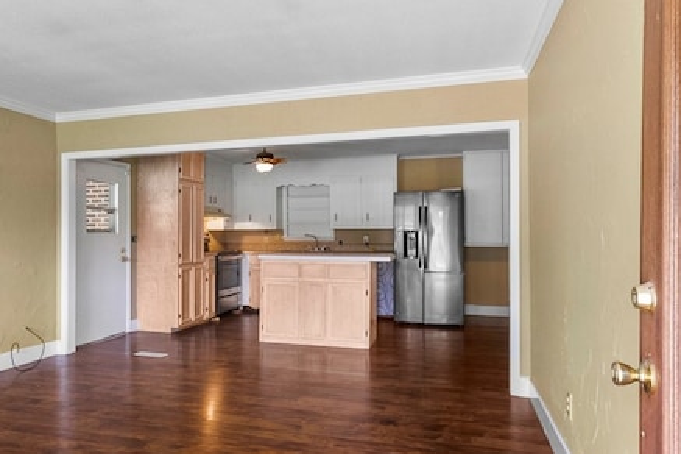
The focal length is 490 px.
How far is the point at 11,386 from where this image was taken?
12.5 ft

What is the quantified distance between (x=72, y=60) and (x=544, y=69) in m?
3.12

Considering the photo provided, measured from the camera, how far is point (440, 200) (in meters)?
6.59

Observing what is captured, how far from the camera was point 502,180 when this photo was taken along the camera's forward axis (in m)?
6.84

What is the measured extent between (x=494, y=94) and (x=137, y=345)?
14.0 ft

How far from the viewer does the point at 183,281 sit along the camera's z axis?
5.92 meters

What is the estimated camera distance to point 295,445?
289cm

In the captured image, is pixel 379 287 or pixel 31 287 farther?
pixel 379 287

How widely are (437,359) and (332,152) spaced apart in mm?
3373

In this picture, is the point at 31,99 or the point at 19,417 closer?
the point at 19,417

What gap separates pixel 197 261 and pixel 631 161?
5427mm

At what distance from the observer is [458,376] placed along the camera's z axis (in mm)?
4294

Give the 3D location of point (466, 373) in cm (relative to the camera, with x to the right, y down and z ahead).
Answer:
(106, 125, 439)

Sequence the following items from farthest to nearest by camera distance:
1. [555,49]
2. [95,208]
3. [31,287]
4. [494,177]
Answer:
[494,177]
[95,208]
[31,287]
[555,49]

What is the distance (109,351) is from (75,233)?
4.14 ft

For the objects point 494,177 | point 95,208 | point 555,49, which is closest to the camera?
point 555,49

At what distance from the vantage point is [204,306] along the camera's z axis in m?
6.43

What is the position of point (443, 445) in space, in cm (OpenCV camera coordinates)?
(58, 124, 294)

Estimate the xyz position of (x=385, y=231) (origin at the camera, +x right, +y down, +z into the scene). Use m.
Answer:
(0.67, 0.06, 7.66)

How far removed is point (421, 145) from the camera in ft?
22.0

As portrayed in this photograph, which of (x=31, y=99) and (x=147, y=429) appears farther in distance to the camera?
(x=31, y=99)

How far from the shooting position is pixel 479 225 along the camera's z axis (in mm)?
6964

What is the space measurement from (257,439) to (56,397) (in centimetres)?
175
